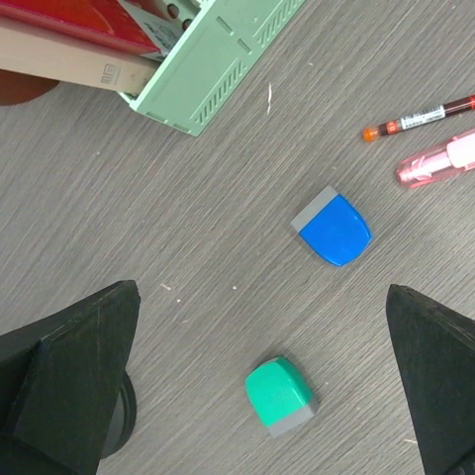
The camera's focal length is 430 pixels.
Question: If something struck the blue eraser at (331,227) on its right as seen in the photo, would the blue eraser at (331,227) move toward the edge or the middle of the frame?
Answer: the middle

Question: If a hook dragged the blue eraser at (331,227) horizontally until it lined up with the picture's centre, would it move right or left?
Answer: left

